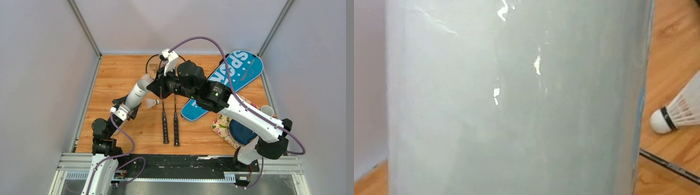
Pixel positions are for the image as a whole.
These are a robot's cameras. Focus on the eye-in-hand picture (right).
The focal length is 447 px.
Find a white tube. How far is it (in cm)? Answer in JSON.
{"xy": [513, 115], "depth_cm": 8.3}
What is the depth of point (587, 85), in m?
0.085
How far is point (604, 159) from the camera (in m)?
0.091
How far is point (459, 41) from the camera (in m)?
0.082
